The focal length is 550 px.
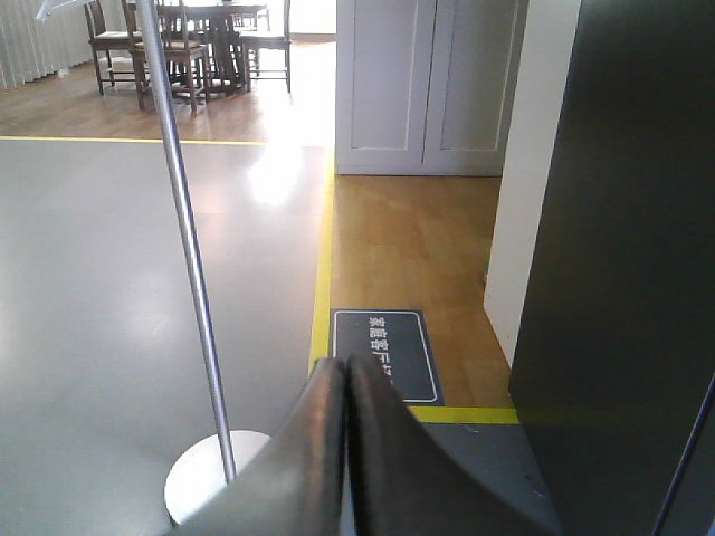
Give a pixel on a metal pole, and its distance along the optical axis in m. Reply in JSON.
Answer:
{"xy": [184, 223], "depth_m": 0.887}

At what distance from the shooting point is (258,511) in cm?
6.2

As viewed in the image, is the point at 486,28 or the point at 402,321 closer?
the point at 402,321

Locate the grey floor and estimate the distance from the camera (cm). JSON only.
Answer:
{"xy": [113, 280], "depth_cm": 203.9}

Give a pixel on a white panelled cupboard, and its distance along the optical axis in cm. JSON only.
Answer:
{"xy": [430, 84], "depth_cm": 290.3}

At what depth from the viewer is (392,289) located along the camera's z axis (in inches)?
78.12

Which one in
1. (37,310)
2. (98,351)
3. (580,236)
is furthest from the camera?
(37,310)

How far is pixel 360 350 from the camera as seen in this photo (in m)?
1.67

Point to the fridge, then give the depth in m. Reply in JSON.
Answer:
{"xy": [626, 257], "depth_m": 0.859}

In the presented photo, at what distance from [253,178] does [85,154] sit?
1178 millimetres

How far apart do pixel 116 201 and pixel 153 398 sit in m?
1.56

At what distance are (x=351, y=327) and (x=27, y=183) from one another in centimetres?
219.8

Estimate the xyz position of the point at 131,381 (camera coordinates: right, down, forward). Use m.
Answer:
(-0.593, 0.378, 1.538)

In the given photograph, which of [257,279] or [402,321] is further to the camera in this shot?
[257,279]

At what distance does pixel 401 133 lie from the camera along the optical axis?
3036 millimetres

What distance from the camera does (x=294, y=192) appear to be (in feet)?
9.46

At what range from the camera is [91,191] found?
288.1 centimetres

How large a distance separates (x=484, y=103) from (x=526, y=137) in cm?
157.5

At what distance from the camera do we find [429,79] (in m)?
2.90

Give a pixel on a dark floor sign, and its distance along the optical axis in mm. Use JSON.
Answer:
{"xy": [388, 355], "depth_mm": 1642}

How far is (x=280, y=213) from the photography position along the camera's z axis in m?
2.62

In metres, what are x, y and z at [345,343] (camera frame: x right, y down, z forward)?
(0.001, 0.303, 1.697)
